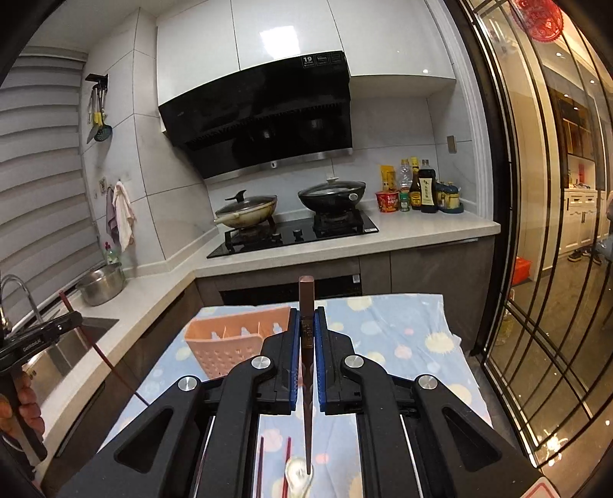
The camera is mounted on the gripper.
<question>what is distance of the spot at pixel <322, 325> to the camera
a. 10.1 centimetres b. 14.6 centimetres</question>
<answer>a</answer>
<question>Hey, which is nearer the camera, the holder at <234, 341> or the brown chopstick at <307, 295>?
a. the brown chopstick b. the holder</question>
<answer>a</answer>
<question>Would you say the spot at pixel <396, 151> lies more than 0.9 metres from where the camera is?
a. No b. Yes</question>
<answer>b</answer>
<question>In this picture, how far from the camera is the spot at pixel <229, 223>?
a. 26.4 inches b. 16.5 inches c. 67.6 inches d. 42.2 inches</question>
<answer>d</answer>
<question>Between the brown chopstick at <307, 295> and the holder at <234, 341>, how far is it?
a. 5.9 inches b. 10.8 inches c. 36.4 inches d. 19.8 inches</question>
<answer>b</answer>
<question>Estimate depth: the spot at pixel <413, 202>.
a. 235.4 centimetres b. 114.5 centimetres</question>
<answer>b</answer>
